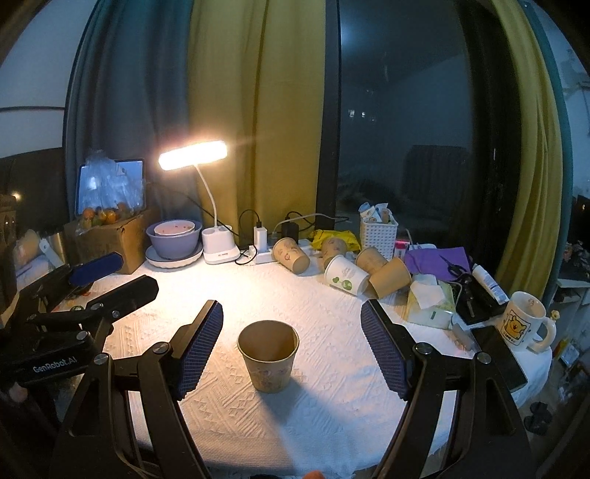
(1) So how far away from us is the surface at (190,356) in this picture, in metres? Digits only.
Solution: 0.073
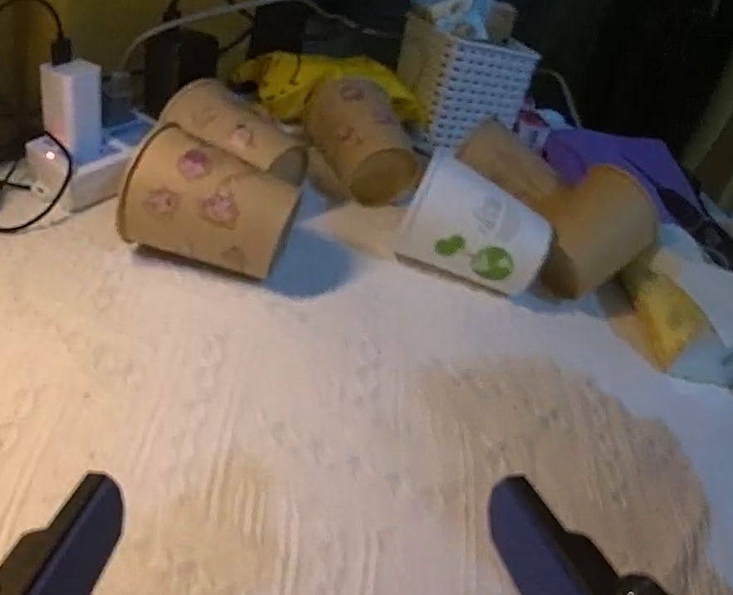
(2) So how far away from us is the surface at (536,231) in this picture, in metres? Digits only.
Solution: 0.283
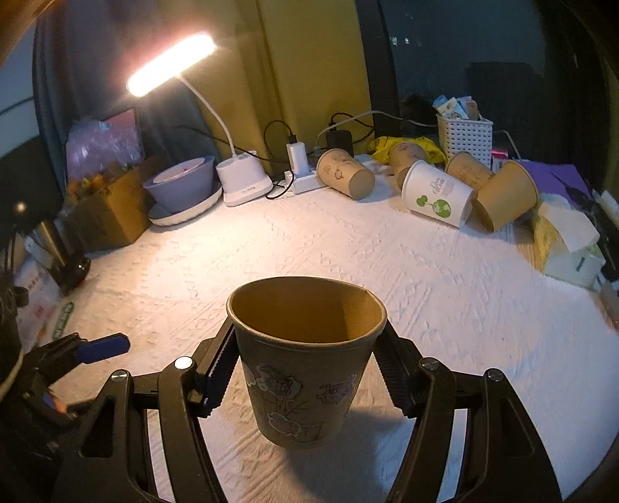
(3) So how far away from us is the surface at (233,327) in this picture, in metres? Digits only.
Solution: 0.099
